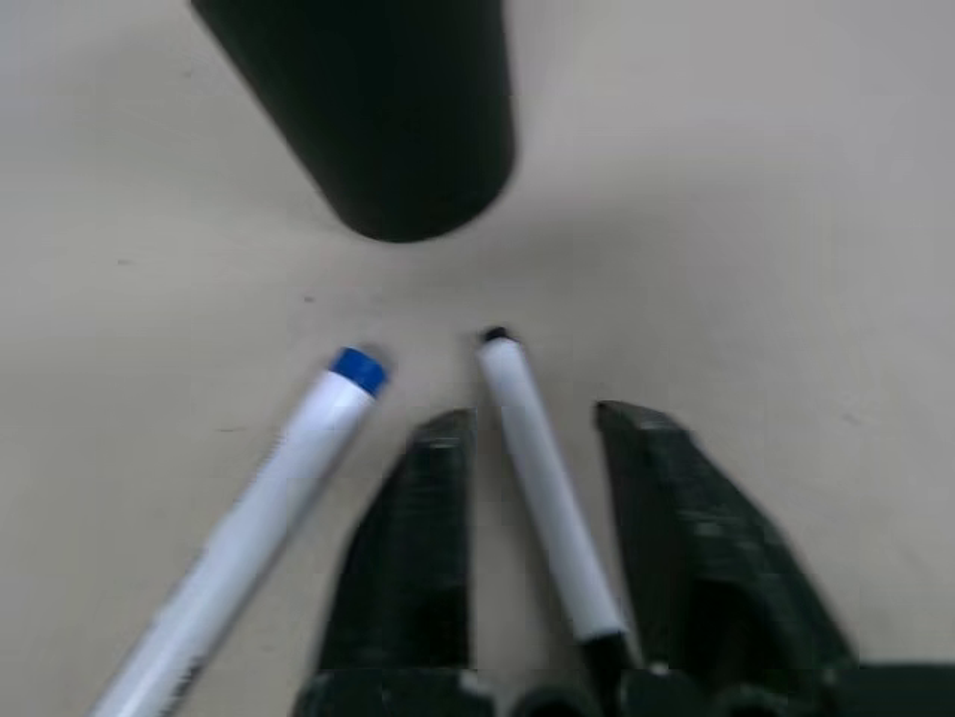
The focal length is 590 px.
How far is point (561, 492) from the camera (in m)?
0.116
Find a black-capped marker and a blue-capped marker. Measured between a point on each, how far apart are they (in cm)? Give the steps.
Black-capped marker: pixel (543, 495), depth ≈ 11.6 cm
Blue-capped marker: pixel (254, 523), depth ≈ 12.6 cm
Gap across the image ≈ 6.2 cm
Depth gap = 12.6 − 11.6 = 1.0 cm
Distance = √(gap across the image² + depth gap²) = √(6.2² + 1.0²) = 6.3 cm
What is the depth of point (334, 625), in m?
0.063
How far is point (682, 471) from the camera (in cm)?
7.6
